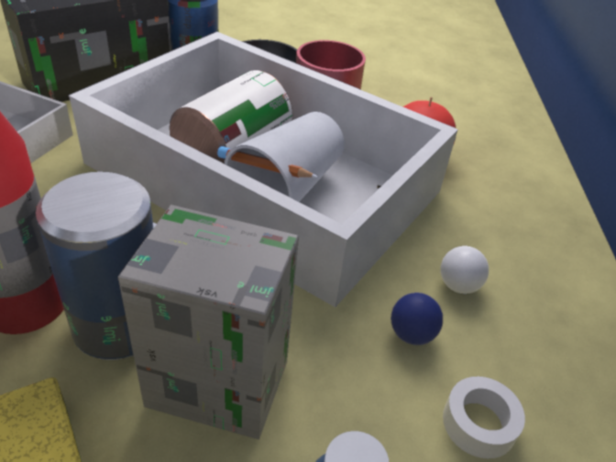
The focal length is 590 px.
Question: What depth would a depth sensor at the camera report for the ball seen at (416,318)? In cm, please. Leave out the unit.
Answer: 42.5

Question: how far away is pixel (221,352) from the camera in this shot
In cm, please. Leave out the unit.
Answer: 33.0

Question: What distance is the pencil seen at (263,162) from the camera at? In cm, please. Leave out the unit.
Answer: 50.8

